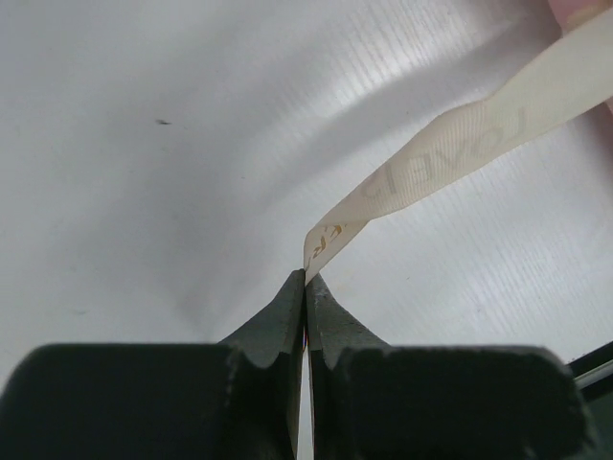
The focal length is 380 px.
Operator: Verify: the spot at (84,210) has smaller depth from the camera than the spot at (407,373). Answer yes or no.
Robot: no
Operator: Measure the spot at (396,305) to the spot at (273,21), straight line. Report lengths in cm. Leave out the unit.
Robot: 16.6
Operator: How far is the spot at (466,102) from where the picture was taken? Report lengths in cm. Leave out the unit.
Robot: 18.6
Operator: Compute the depth difference, the spot at (396,305) minus the spot at (273,21). Report lengths in cm. Leave out the unit.
Robot: 5.5
Operator: distance camera the spot at (502,159)
Report lengths in cm. Leave out the unit.
Robot: 19.7
Operator: Please estimate how far the spot at (502,159) lies from the spot at (407,373). Report lengths in cm. Leave out the unit.
Robot: 19.7
Operator: Say the depth of the spot at (142,155). Report lengths in cm. Leave out the unit.
Robot: 19.3
